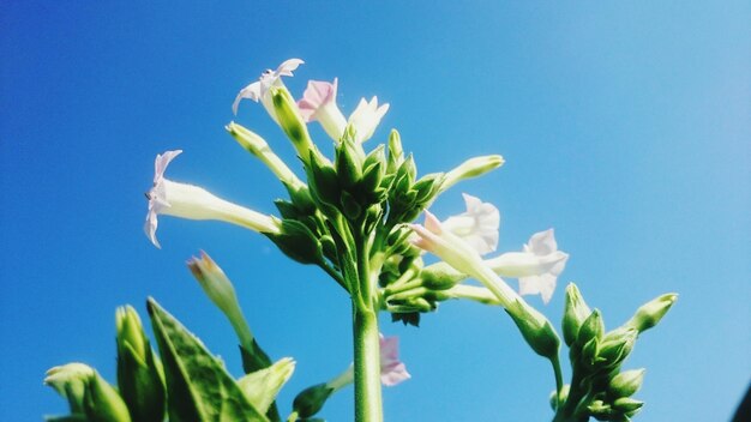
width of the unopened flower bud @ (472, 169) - 6 millimeters
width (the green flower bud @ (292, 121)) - 7 millimeters
